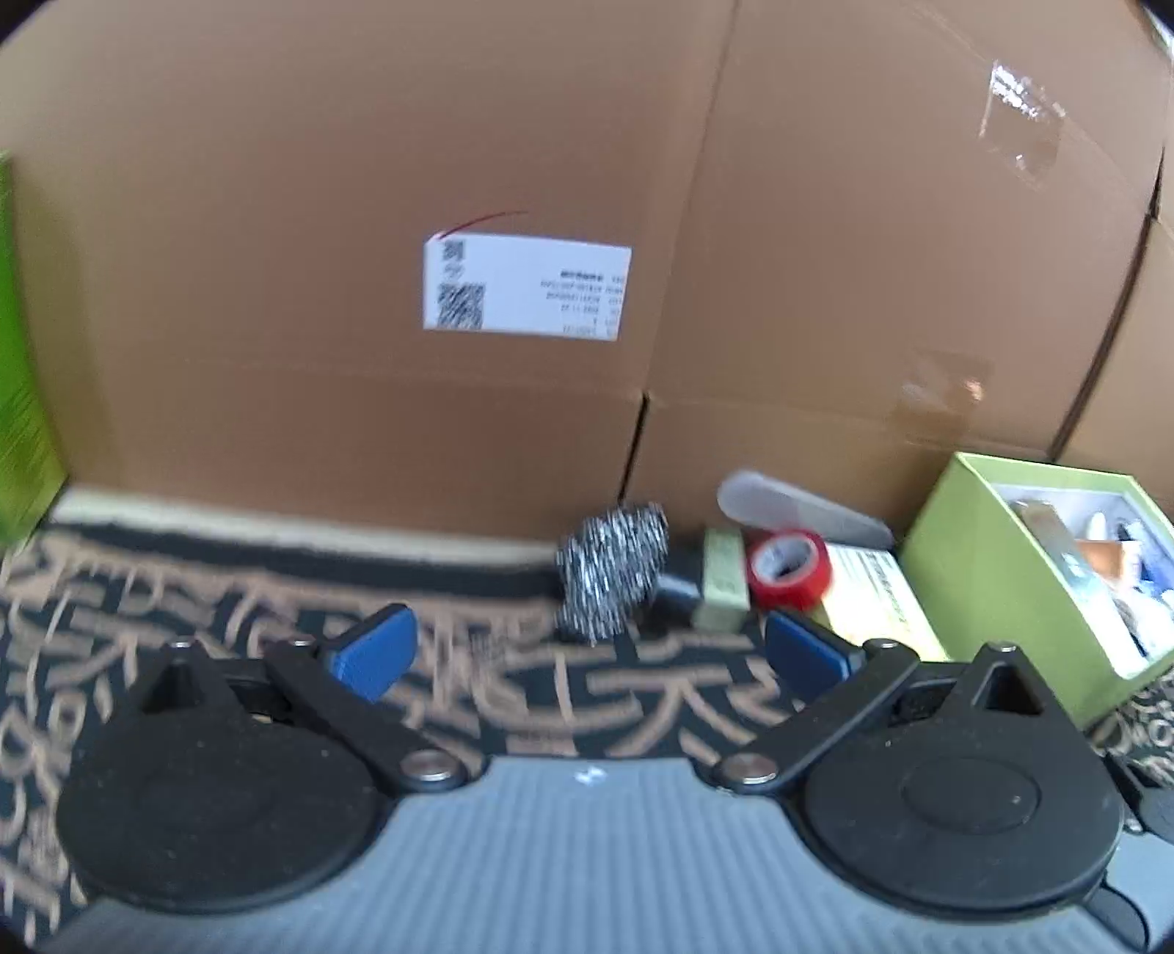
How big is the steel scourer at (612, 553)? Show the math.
True size: about 6.1 cm
Edge pixels: (610, 640), (614, 507)
Apparent size = sqrt((614 - 610)^2 + (640 - 507)^2) = 133 px
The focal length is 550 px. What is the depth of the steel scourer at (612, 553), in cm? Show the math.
Distance from the camera = focal length * true size / apparent size = 550 * 6.1 / 133 = 25.2 cm
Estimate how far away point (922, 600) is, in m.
0.283
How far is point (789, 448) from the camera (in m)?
0.271
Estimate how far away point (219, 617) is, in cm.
19.8
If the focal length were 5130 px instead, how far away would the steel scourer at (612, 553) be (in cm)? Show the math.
Distance from the camera = focal length * true size / apparent size = 5130 * 6.1 / 133 = 235.3 cm
